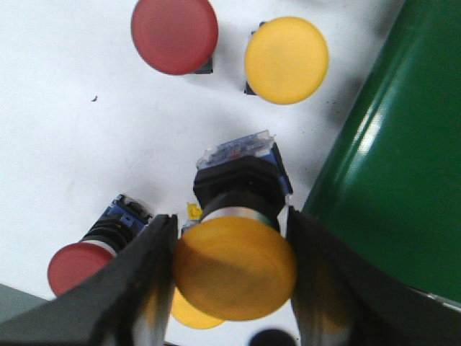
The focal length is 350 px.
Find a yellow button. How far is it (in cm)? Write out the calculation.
Pixel: (287, 52)
Edge pixels: (286, 17), (286, 103)
Size in the image = 103 − 17 = 86 px
Real size ≈ 3.7 cm
Depth = focal length × real size / size in the image = 350 × 3.7 / 86 = 15.1 cm
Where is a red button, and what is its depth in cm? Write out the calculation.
Pixel: (173, 32)
Edge pixels: (132, 37), (217, 37)
Size in the image = 217 − 132 = 85 px
Real size ≈ 3.8 cm
Depth = focal length × real size / size in the image = 350 × 3.8 / 85 = 15.6 cm
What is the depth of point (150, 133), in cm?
24.3
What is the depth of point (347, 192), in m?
0.182
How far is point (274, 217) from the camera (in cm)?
12.9
